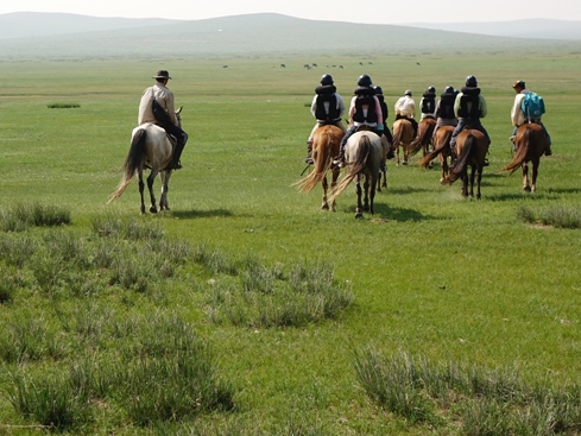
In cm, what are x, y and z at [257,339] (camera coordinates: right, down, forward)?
(-37, 134, 931)

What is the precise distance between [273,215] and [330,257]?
12.9ft

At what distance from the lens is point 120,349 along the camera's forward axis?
8623mm

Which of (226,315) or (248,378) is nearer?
(248,378)

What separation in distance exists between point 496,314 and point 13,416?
5.96 metres

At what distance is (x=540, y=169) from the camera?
2485cm

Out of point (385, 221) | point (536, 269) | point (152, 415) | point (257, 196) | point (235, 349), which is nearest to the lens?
point (152, 415)

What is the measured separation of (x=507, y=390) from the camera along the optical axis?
294 inches

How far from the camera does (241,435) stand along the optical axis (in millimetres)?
6370

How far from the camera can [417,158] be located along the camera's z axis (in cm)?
2975

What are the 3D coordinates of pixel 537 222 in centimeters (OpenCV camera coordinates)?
(473, 9, 1648)

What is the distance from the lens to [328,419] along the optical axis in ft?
23.3

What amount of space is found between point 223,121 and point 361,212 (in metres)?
26.3

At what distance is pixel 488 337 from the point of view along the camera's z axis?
942 cm

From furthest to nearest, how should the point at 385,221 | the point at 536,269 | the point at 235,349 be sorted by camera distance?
1. the point at 385,221
2. the point at 536,269
3. the point at 235,349

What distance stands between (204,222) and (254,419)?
9570 mm

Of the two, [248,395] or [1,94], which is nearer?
[248,395]

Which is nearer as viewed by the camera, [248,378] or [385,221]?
[248,378]

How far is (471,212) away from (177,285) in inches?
331

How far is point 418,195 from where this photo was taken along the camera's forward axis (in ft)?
67.9

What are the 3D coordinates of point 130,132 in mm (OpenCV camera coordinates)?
(-7168, -3824, 37143)

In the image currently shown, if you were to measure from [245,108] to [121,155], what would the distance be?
2188 centimetres

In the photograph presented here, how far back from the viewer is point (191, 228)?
15730 mm
